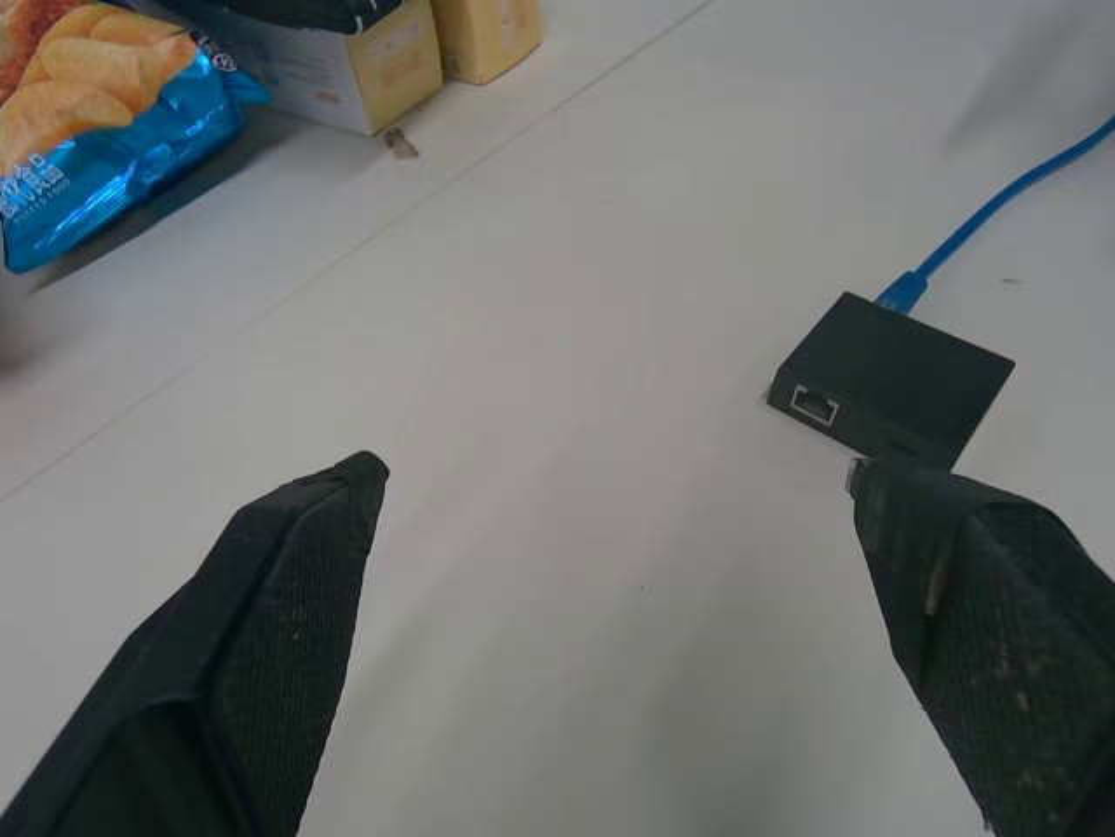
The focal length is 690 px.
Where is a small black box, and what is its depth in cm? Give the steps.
Position in the image: (889, 384)
Edges: (797, 349), (979, 424)
Apparent span = √((979 - 797)² + (424 - 349)²) = 197 px
Physical span ≈ 5.5 cm
Depth = focal length × physical span / apparent span = 690 × 5.5 / 197 = 19.3 cm
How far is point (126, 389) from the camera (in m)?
0.258
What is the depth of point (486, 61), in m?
0.354
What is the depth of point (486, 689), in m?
0.167
